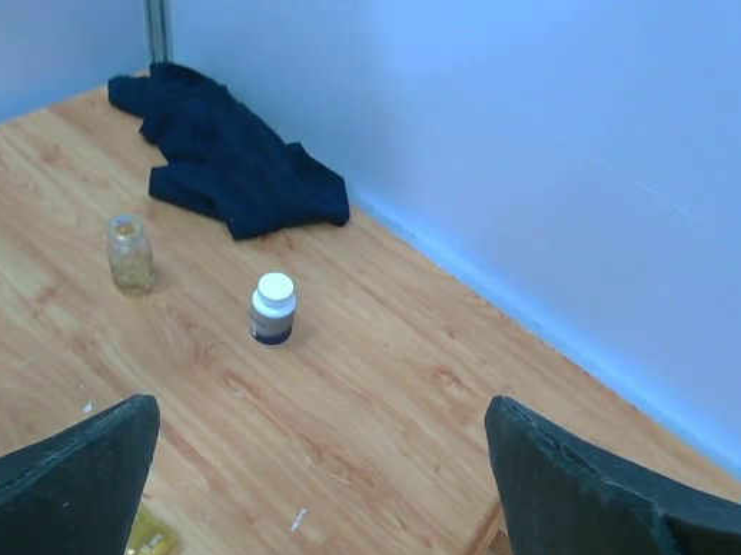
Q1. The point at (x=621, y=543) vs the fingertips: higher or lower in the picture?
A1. Lower

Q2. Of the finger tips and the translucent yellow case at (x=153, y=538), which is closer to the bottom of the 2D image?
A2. The translucent yellow case at (x=153, y=538)

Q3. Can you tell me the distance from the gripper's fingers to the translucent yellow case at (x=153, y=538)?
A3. About 42.5 centimetres

